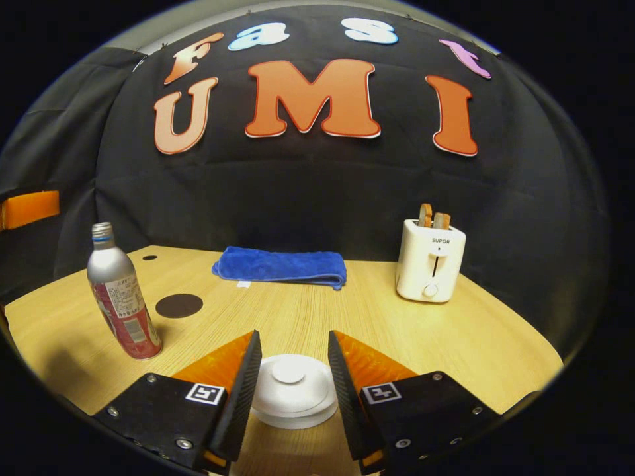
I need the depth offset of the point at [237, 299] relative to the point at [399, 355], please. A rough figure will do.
15 centimeters
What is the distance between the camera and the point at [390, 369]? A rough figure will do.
9 centimeters
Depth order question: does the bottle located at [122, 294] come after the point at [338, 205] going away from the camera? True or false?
false
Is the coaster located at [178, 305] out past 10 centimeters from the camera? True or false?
true
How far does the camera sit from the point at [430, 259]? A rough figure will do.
35 centimeters
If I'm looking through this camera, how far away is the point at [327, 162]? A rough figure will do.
52 centimeters
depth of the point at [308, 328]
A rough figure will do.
30 centimeters
